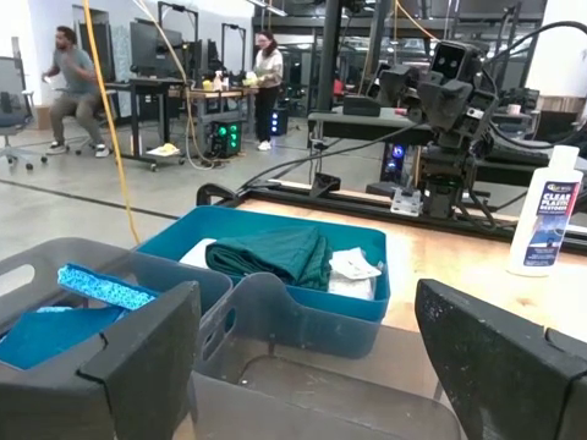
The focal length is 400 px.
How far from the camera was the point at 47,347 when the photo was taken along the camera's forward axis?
0.912ft

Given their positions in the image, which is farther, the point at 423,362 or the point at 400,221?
the point at 400,221

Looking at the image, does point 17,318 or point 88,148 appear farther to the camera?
point 88,148

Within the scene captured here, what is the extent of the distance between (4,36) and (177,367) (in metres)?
6.075

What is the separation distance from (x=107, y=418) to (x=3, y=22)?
6.119 metres

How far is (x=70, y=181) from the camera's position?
3619mm

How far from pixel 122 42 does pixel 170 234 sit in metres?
4.912

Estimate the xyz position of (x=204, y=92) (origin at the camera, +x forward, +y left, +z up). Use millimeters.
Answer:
(4483, 1020, 1460)

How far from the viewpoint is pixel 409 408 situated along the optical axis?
318 millimetres

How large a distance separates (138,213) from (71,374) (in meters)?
3.124

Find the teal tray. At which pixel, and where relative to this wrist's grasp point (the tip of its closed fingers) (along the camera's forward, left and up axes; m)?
[339, 302], offset (0.232, -0.036, -0.051)

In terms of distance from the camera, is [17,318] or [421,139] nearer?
[17,318]

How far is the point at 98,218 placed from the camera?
110.81 inches

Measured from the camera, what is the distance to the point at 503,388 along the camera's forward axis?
75mm

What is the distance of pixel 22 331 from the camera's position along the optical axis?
11.20 inches

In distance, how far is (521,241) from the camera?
56.4cm

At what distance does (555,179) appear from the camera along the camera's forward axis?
1.742 feet

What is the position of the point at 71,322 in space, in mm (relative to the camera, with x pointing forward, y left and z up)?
(291, 170, -78)
